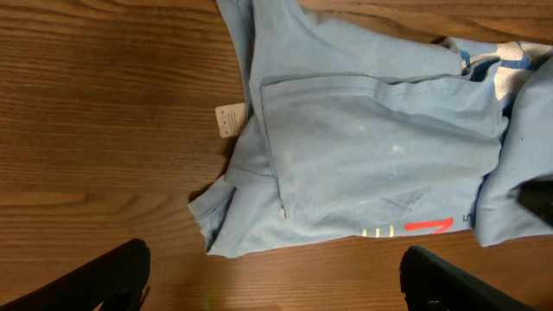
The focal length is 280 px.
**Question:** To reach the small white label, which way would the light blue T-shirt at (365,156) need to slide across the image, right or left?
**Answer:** left

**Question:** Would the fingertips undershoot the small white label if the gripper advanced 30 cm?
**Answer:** no

